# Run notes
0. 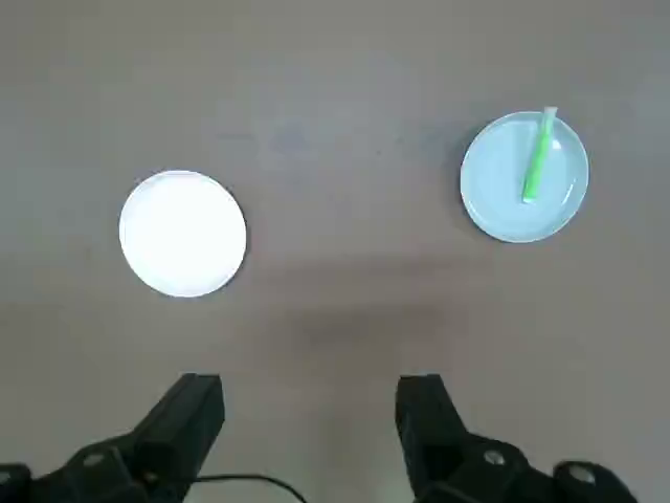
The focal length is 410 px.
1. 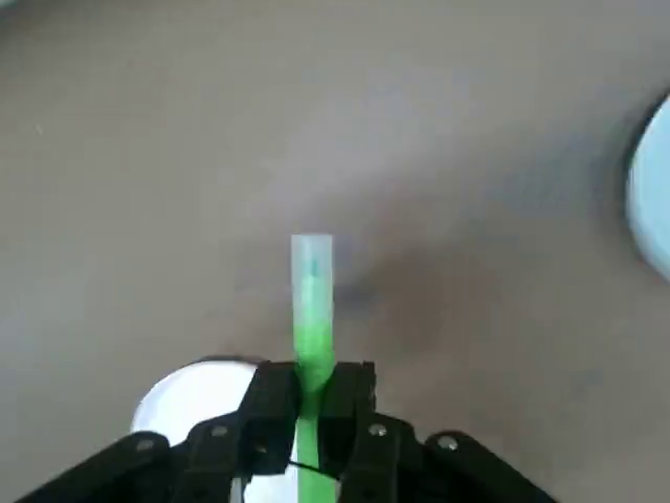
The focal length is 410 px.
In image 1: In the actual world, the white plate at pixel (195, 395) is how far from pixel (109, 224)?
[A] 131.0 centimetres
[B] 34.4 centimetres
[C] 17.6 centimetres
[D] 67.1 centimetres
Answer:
C
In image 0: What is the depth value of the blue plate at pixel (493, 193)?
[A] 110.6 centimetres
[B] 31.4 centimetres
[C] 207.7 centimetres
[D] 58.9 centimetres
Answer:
D
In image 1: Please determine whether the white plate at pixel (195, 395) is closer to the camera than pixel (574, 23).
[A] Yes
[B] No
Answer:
B
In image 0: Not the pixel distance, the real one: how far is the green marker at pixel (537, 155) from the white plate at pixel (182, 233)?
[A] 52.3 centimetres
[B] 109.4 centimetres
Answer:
A
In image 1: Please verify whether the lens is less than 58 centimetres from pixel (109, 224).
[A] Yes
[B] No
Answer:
A
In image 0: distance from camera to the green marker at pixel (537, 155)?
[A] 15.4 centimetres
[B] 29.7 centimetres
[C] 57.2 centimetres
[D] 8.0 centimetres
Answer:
C
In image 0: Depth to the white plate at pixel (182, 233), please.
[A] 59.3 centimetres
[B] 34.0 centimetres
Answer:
A
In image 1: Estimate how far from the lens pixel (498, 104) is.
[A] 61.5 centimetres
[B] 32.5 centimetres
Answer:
B
